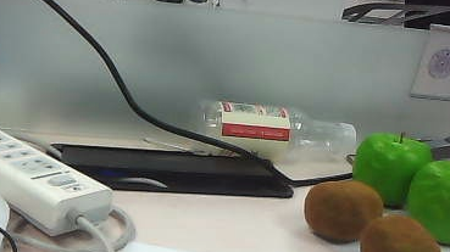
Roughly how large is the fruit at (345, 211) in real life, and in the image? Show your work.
Actual span ≈ 6.9 cm
Endpoints: (304, 211), (382, 211)
Apparent span = 382 − 304 = 78 px
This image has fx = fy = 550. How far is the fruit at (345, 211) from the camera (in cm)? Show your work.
Distance from the camera = focal length × actual span / apparent span = 550 × 6.9 / 78 = 48.7 cm
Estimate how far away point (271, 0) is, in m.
0.770
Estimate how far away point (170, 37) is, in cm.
64.1
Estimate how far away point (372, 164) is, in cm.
57.9
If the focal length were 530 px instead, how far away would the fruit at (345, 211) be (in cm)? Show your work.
Distance from the camera = focal length × actual span / apparent span = 530 × 6.9 / 78 = 46.9 cm
